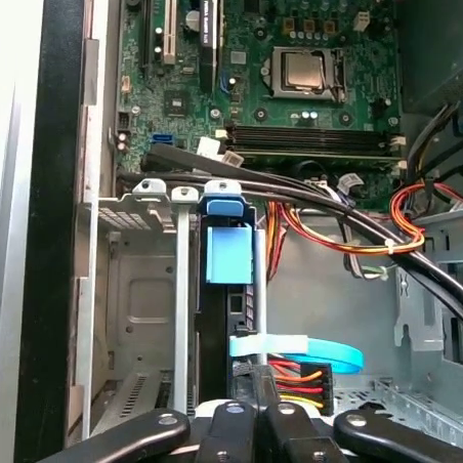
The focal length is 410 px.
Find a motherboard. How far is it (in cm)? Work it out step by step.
Location: (272, 64)
Edge pixels: (119, 75), (396, 83)
Span in the image = √((396 - 119)² + (83 - 75)²) = 277 px
Real span ≈ 25.0 cm
Distance from the camera = focal length · real span / span in the image = 410 · 25.0 / 277 = 37.0 cm
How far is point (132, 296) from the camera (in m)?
0.341
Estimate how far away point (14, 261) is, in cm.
34.0
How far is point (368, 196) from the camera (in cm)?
35.4
